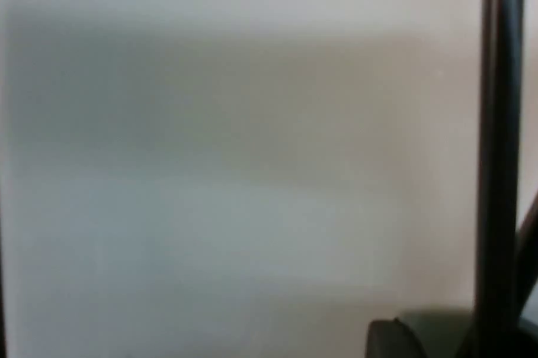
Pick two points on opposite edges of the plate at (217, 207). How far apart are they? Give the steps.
True size: about 10.7 cm
Edges: (0, 213), (474, 213)
Size in pixels = 474 - 0 = 474 px
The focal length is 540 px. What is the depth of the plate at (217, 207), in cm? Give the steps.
Depth = focal length * true size / size in pixels = 540 * 10.7 / 474 = 12.2 cm
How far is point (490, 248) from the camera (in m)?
0.11
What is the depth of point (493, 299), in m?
0.11
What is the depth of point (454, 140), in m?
0.11
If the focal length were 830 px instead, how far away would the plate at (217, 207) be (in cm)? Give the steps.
Depth = focal length * true size / size in pixels = 830 * 10.7 / 474 = 18.7 cm
